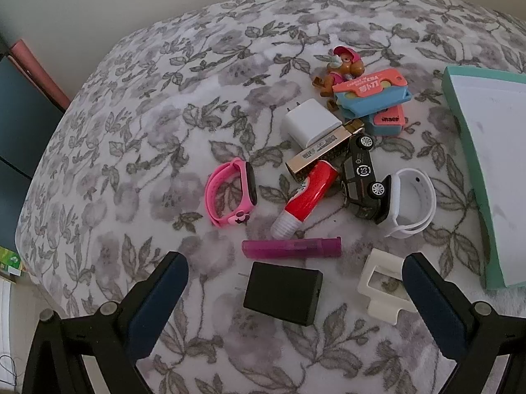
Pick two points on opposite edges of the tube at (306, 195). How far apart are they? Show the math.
Actual span: about 7.6 cm
Edges: (275, 239), (330, 164)
Apparent span = sqrt((330 - 275)^2 + (239 - 164)^2) = 93 px
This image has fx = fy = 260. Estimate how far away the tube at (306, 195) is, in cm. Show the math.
Depth = focal length * actual span / apparent span = 260 * 7.6 / 93 = 21.2 cm
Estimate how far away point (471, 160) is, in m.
0.191
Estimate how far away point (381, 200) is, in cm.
18.4
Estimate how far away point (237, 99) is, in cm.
29.7
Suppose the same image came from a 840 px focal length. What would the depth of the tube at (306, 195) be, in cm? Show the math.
Depth = focal length * actual span / apparent span = 840 * 7.6 / 93 = 68.6 cm
